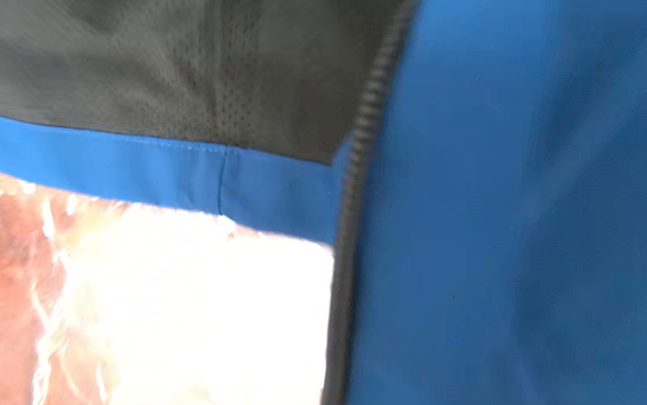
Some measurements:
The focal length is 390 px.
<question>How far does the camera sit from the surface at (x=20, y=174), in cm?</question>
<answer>13.8 cm</answer>
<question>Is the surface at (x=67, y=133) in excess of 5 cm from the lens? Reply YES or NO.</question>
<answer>YES</answer>
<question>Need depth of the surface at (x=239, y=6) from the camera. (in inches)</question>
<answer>4.2 in</answer>
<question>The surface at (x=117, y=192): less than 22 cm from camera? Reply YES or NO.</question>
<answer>YES</answer>
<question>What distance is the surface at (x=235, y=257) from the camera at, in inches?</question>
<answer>5.6 in</answer>
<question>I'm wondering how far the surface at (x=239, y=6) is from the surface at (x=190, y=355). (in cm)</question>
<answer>12.3 cm</answer>
